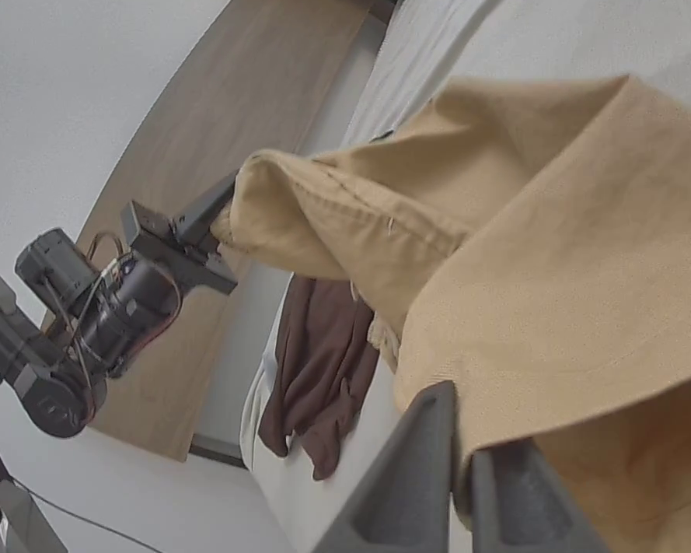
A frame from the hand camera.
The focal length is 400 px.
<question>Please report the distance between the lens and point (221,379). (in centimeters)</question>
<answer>97.1 cm</answer>
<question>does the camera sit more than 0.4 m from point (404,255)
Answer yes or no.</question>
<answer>No</answer>
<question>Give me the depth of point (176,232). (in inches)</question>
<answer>12.9 in</answer>
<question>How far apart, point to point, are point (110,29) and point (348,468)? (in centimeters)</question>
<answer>119.8 cm</answer>
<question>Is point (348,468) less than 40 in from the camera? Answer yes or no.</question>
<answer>Yes</answer>
